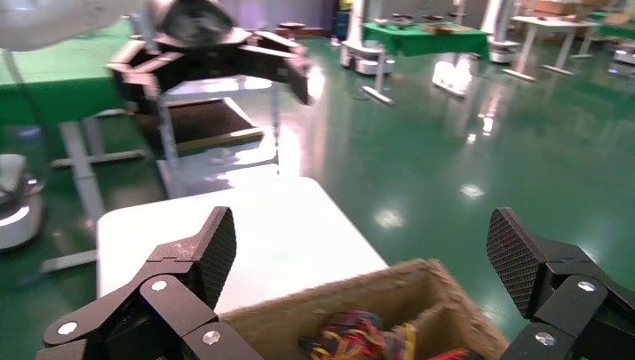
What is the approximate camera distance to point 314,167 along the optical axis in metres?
2.348

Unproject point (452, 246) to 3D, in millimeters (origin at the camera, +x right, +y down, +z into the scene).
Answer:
(617, 305, 1732)

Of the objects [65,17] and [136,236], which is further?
[136,236]

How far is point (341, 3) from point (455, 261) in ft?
12.273

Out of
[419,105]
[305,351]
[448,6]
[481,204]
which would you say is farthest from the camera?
[448,6]

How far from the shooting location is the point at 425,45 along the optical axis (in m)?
3.080

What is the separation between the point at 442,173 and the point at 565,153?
3.209 feet

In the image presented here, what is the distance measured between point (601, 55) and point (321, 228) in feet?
19.003

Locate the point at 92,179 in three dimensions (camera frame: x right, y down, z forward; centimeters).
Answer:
(-76.1, -0.2, 134.5)

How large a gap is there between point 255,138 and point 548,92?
3188mm

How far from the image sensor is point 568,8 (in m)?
4.840

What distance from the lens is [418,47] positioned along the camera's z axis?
305.8cm

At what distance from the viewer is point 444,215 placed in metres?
1.932

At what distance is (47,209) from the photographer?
80.26 inches

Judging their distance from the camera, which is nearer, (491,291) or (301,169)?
(491,291)

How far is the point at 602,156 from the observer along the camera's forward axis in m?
2.520

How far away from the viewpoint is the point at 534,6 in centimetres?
467.8
